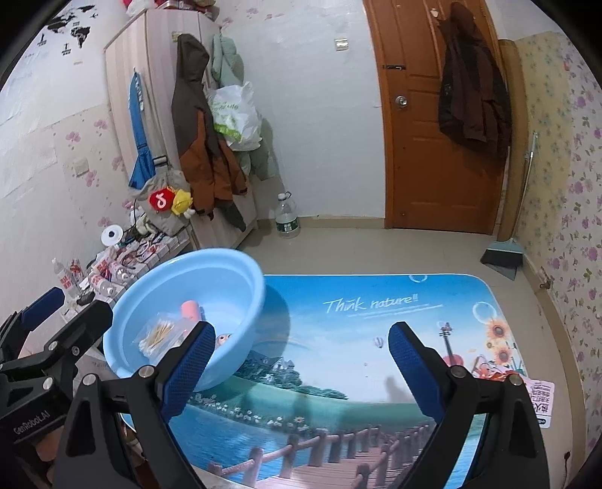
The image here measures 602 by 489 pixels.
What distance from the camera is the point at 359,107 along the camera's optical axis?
1166 mm

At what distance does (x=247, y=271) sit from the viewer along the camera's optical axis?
1.046 ft

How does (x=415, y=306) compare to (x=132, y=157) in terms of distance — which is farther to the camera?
(x=132, y=157)

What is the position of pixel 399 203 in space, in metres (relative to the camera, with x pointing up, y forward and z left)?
(0.374, 1.457, -0.668)

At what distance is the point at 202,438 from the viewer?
192 millimetres

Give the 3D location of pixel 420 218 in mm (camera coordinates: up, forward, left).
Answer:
(281, 1462, -842)

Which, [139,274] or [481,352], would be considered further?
[139,274]

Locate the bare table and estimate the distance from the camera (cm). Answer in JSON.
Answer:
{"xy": [376, 338], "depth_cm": 29.5}

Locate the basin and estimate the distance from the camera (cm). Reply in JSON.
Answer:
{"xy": [225, 271], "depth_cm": 35.9}

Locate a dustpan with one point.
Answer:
(504,255)

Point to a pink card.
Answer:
[542, 399]

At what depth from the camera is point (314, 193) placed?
1.608 meters

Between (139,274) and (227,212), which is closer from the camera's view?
(139,274)

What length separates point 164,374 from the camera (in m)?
0.065

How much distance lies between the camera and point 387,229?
1.582 metres

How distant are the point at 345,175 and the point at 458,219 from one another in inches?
34.83

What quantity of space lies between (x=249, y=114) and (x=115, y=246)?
3.090 feet

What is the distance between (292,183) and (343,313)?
4.632 feet

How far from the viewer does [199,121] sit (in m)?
0.809

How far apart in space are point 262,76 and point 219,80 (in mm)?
312

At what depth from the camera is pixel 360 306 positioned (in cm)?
35.1
